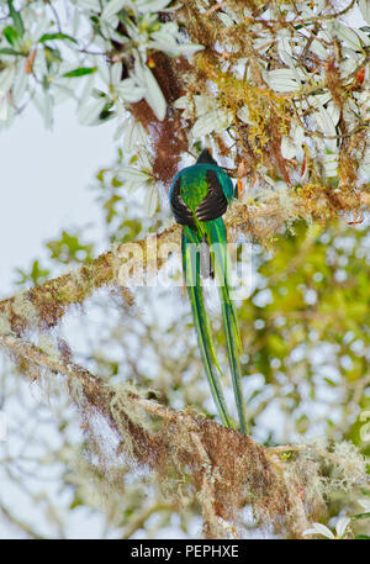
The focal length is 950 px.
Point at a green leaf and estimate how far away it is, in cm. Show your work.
Position in the image: (56, 37)
Edge pixels: (41, 37), (75, 40)
Size in pixels = √((75 - 41)² + (40 - 37)²) = 34 px
Real size ≈ 7.2 cm
Distance = focal length × real size / size in pixels = 950 × 7.2 / 34 = 201.2 cm
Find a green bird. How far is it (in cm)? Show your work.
Position in the image: (200, 246)
Edge pixels: (200, 154), (230, 426)
Size in pixels = √((230 - 200)² + (426 - 154)²) = 274 px
Real size ≈ 74.1 cm
Distance = focal length × real size / size in pixels = 950 × 74.1 / 274 = 256.9 cm
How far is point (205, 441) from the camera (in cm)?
249.8
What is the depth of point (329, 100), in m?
2.581
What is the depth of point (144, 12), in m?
2.028
